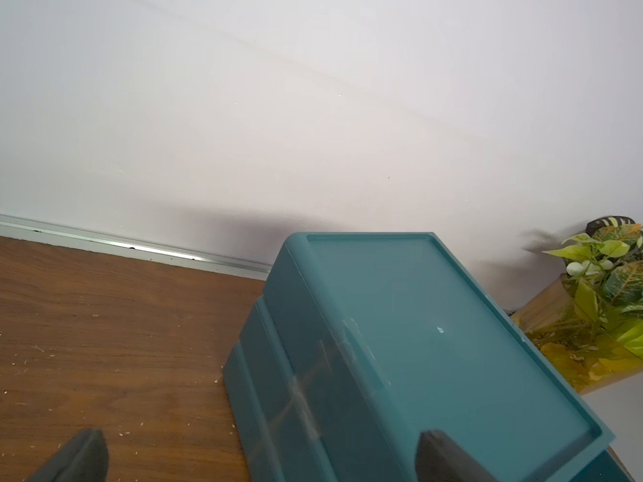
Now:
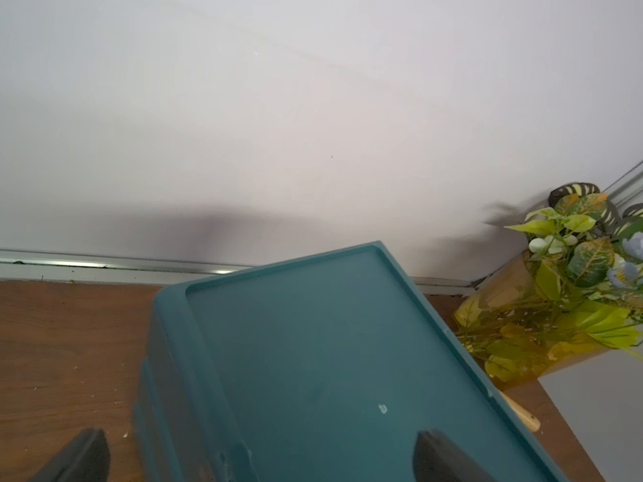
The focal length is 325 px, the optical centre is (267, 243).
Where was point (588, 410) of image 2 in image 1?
[638, 444]
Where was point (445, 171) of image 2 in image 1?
[485, 197]
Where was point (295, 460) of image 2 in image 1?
[383, 341]
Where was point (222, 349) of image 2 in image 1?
[329, 274]
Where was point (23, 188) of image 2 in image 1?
[153, 187]
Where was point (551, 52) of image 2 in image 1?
[575, 100]
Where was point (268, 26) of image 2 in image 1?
[349, 76]
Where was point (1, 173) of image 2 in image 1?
[142, 174]
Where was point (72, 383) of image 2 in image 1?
[176, 337]
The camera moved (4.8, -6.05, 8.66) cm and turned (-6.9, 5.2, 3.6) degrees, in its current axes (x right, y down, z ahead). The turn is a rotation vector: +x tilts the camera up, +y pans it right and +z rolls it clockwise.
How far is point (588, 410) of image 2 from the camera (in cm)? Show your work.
In image 1: (638, 444)
Lens distortion: small, but non-square pixels can throw off triangulation
Depth by eye ~ 57.4 cm
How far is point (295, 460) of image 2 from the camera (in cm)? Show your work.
In image 1: (383, 341)
Lens distortion: small, but non-square pixels can throw off triangulation
Depth by eye ~ 14.6 cm
